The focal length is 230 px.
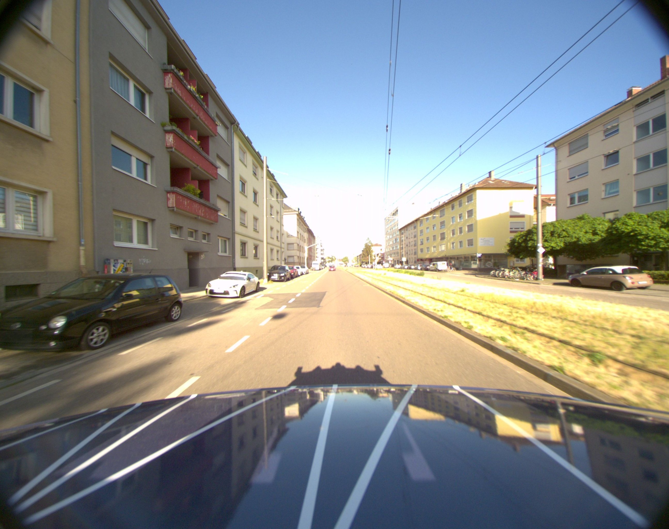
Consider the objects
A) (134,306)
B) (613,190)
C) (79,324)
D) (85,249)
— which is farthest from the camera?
(613,190)

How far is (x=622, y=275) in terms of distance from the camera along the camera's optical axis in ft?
45.6

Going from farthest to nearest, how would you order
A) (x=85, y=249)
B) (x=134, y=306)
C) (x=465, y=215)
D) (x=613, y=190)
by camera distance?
(x=465, y=215) → (x=613, y=190) → (x=85, y=249) → (x=134, y=306)

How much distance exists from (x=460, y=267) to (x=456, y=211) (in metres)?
11.9

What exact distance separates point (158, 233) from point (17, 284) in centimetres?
566

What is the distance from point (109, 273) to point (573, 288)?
25.3m

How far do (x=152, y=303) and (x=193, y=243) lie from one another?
9829 millimetres

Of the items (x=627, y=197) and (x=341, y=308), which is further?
(x=627, y=197)

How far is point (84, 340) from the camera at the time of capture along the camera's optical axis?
454 centimetres

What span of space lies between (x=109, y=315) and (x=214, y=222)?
12889 mm

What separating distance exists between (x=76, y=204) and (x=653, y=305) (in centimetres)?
2163

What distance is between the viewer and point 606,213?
22.9 meters

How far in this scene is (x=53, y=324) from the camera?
4.27 meters

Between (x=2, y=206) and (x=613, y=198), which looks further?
(x=613, y=198)

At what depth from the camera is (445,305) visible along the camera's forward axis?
309 inches

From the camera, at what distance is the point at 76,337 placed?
4.35 meters

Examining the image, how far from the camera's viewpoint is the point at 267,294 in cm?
1454

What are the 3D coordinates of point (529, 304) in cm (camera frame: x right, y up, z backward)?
(601, -115, -729)

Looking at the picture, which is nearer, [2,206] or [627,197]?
[2,206]

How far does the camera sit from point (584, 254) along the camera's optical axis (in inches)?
971

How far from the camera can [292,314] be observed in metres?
8.17

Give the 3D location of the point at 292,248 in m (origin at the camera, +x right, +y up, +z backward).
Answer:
(-10.62, 4.42, -57.04)

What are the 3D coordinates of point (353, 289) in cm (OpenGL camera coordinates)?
(108, -139, -1429)
